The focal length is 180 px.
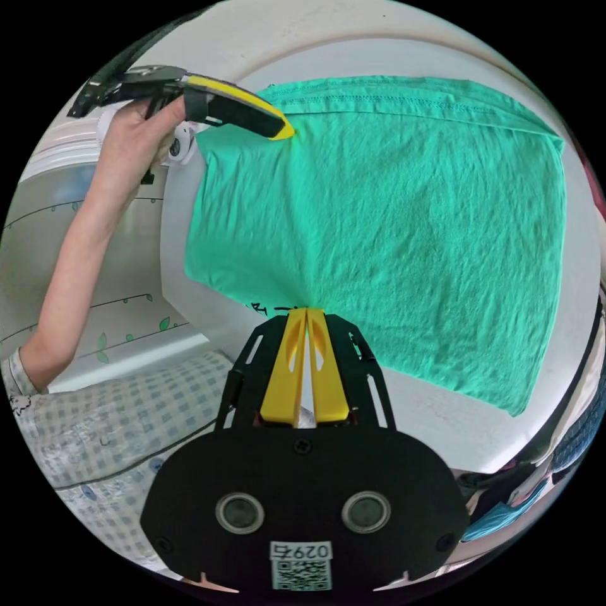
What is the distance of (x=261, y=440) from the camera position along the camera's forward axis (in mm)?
45

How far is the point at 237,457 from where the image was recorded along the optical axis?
0.129 ft

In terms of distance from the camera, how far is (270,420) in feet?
0.188

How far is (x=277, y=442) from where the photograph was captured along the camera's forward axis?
4.5cm

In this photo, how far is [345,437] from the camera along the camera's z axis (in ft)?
0.148

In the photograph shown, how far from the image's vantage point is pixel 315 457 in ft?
0.132

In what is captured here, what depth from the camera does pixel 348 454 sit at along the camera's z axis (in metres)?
0.040

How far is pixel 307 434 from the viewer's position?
0.047 metres
